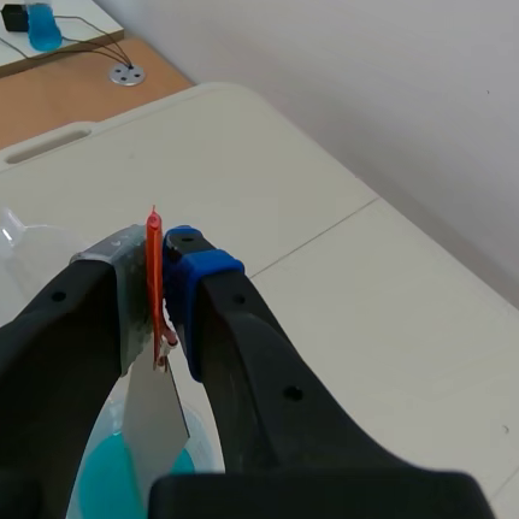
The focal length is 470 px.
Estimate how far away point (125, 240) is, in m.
0.116
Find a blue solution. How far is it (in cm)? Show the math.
Pixel: (45, 31)
Endpoints: (43, 3), (46, 51)
Size in pixels = sqrt((46 - 43)**2 + (51 - 3)**2) = 48 px
Actual size ~ 9.3 cm
Distance = focal length * actual size / size in pixels = 470 * 9.3 / 48 = 91.1 cm
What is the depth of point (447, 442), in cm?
37.8
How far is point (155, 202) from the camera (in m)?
0.504
